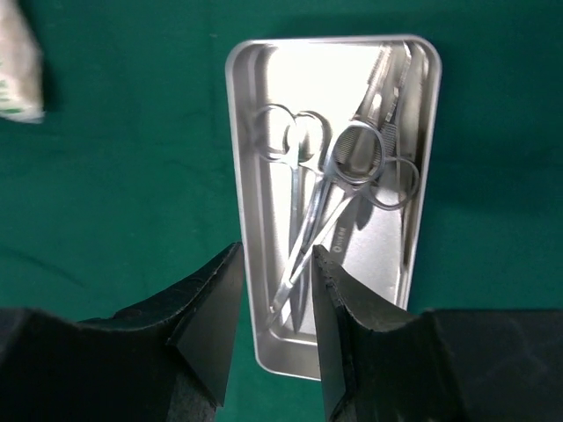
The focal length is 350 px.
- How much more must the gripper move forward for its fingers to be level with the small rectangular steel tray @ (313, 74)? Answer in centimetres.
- 7.9 centimetres
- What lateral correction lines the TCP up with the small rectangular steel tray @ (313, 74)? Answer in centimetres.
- 1.7 centimetres right
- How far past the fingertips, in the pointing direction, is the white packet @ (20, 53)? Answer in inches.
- 4.2 inches
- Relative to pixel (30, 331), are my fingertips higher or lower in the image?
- higher
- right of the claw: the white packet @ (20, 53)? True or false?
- false
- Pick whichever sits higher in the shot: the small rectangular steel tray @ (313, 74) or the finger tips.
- the small rectangular steel tray @ (313, 74)
